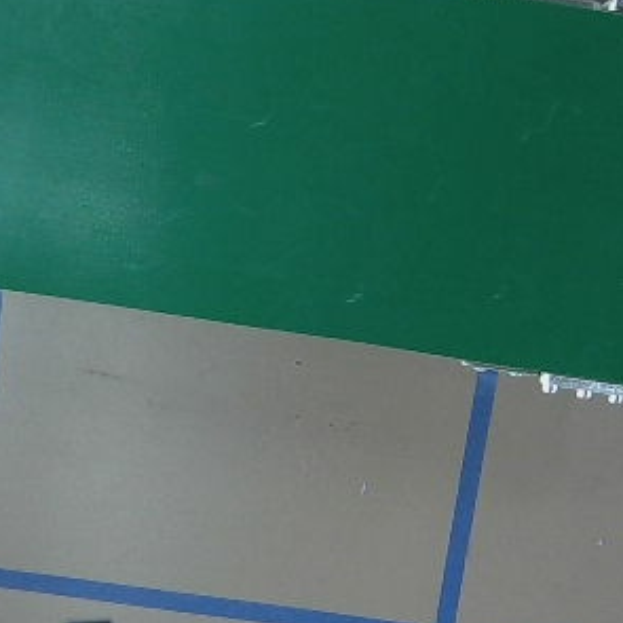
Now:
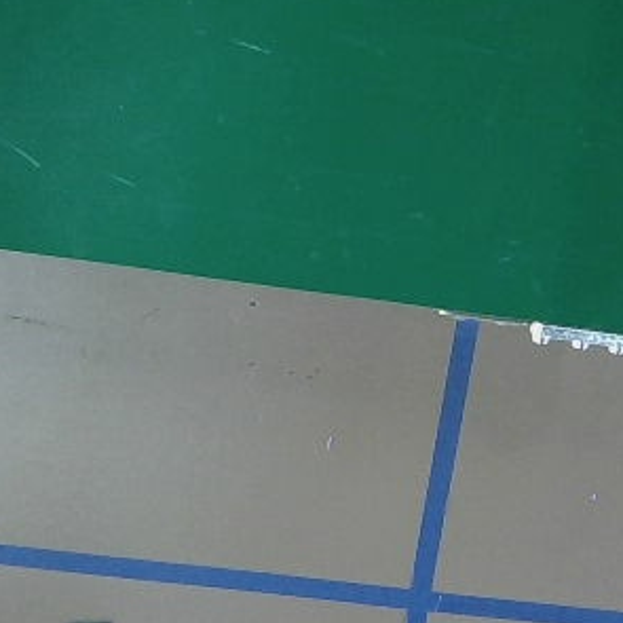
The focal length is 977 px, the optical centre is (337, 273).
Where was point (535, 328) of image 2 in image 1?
[544, 378]
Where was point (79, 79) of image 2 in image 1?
[165, 164]
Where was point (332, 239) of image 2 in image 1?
[371, 300]
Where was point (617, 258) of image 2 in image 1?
[613, 319]
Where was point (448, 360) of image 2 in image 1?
[469, 414]
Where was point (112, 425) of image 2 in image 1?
[172, 469]
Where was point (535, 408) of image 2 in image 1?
[546, 460]
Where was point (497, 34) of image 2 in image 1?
[509, 132]
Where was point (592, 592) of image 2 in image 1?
out of view
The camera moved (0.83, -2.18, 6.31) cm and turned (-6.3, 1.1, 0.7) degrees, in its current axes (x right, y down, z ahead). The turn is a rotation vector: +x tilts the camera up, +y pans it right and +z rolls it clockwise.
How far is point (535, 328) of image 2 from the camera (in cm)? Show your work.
In image 1: (544, 378)
Lens distortion: small
Without the rotation = (544, 378) rotated by (6.3, -1.1, -0.7) degrees = (524, 268)
Parallax in y = 268 - 328 = -60 px
Pixels from centre = 268 - 273 = -5 px
Depth = (focal length * move down - pixels from centre * move ahead) / parallax = (977 * (-2.18) - (-5) * 6.31) / (-60) = (-2129.86 - (-31.55)) / (-60) = -2098.31 / (-60) = 35.0 cm
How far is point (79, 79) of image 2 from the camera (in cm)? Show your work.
In image 1: (165, 164)
Lens distortion: small
Without the rotation = (165, 164) rotated by (6.3, -1.1, -0.7) degrees = (140, 55)
Parallax in x = 140 - 79 = 61 px
Pixels from centre = 140 - 337 = -197 px
Depth = (focal length * move right - pixels from centre * move ahead) / parallax = (977 * 0.83 - (-197) * 6.31) / 61 = (810.91 - (-1243.07)) / 61 = 2053.98 / 61 = 33.7 cm
